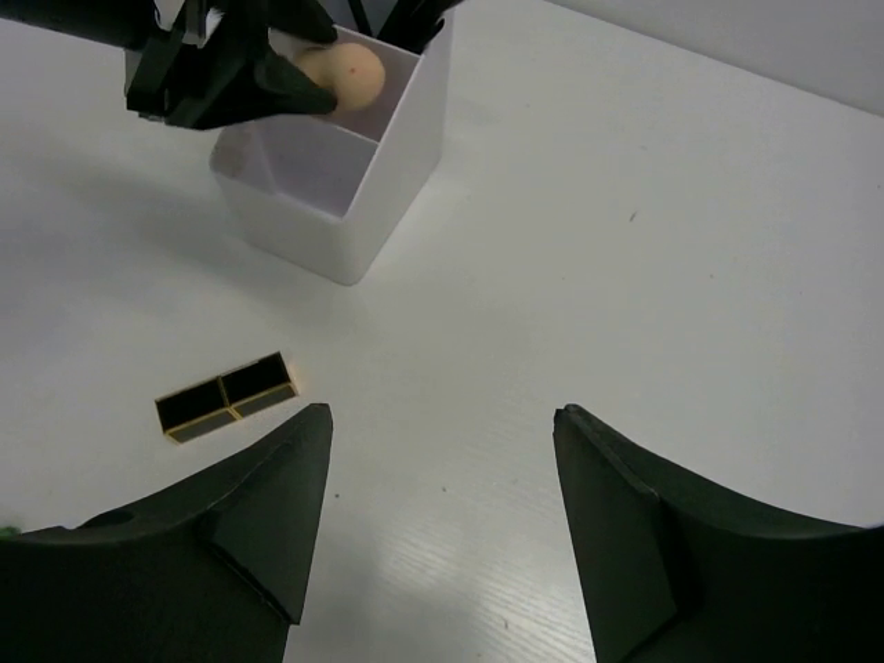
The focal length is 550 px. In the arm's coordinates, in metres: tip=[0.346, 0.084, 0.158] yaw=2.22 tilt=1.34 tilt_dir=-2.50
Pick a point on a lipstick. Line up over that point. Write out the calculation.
Lipstick: at (225, 397)
Spot straight below the gripper: (433, 522)
Offset right in the picture: about -0.117 m
Offset up in the picture: about 0.062 m
Picture right, in the arm's axes = (cos(yaw), sin(yaw)) = (cos(2.22), sin(2.22)) = (-0.605, 0.797)
Picture up, in the arm's axes = (-sin(yaw), cos(yaw)) = (-0.797, -0.605)
Move = offset right * picture right + offset up * picture up = -0.117 * (-0.605, 0.797) + 0.062 * (-0.797, -0.605) = (0.021, -0.131) m
Goal = tip + move = (0.346, 0.084) + (0.021, -0.131) = (0.367, -0.047) m
Distance to move = sqrt(0.021^2 + (-0.131)^2) = 0.133 m
Lined up to begin with (within 0.02 m)? 0.133 >= 0.02, so no
